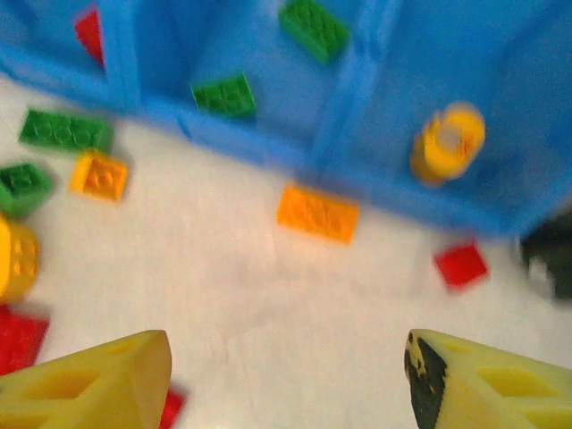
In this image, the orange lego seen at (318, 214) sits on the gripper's right.
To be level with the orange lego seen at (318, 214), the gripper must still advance 190 mm.
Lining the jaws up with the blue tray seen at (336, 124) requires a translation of 33 mm right and 26 mm up.
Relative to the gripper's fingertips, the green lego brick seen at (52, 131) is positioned 192 mm left, 8 mm up and 220 mm forward.
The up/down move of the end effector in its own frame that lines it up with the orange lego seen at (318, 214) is 53 mm down.
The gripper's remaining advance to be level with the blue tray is 159 mm.
